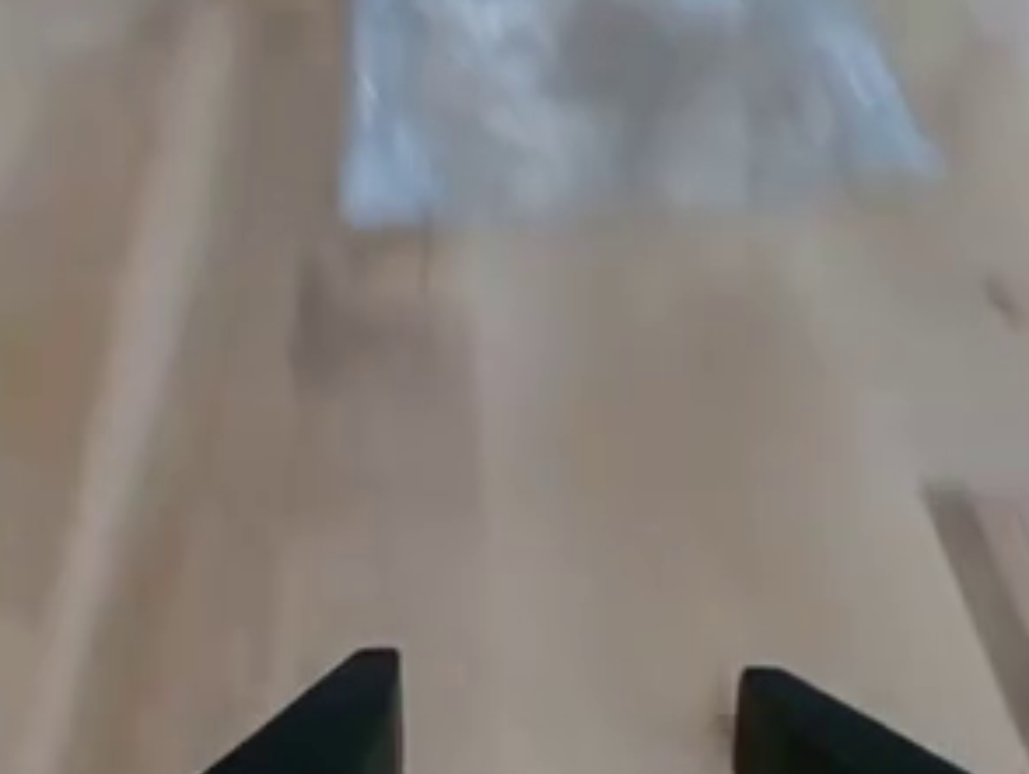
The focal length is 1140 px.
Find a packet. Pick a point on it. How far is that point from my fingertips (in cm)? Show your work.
Where the fingertips would meet: pixel (582, 703), depth ≈ 10.9 cm
Packet: pixel (621, 47), depth ≈ 35.4 cm
Forward = object depth - fingertip depth = 35.4 - 10.9 = 24.5 cm
Right of the fingertips ≈ 3.6 cm
Down from the fingertips ≈ -16.3 cm
Distance = √(forward² + right² + down²) = √(24.5² + 3.6² + (-16.3)²) = 29.6 cm
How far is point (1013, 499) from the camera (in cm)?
23.3
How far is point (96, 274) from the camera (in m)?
0.293
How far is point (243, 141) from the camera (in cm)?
33.0
